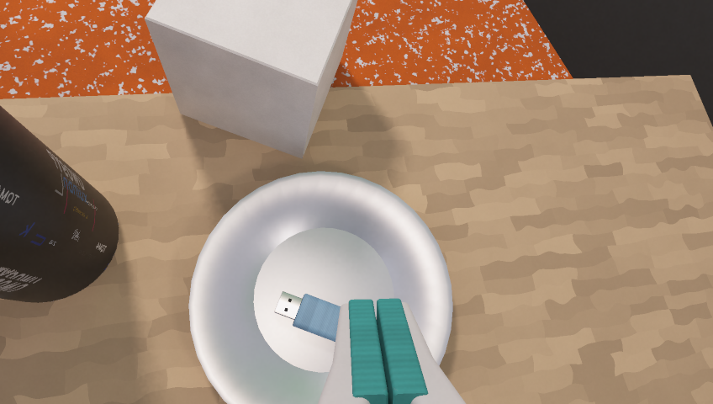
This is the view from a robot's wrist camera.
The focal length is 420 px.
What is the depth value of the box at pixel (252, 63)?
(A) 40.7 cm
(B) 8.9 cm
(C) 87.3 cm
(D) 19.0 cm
(D) 19.0 cm
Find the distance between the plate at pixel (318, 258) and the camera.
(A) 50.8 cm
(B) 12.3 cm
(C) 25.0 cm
(C) 25.0 cm
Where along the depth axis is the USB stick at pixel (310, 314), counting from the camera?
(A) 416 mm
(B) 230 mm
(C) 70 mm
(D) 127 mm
(B) 230 mm
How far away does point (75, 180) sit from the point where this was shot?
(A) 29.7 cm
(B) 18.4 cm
(B) 18.4 cm
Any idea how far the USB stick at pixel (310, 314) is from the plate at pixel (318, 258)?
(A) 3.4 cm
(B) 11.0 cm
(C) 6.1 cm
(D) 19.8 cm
(A) 3.4 cm
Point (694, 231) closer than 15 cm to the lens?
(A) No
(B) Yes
(A) No
